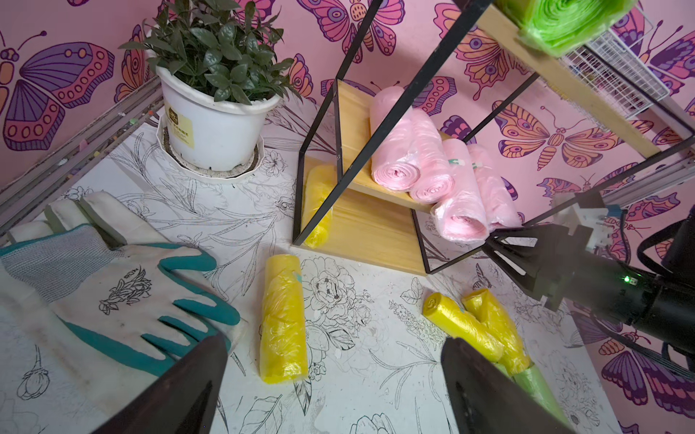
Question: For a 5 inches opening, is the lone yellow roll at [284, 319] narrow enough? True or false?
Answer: true

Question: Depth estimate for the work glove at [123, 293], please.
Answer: Its depth is about 25.2 centimeters.

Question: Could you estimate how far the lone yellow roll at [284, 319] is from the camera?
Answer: I'd estimate 28.9 centimeters.

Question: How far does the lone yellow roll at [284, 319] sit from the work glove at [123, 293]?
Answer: They're about 16.7 centimeters apart.

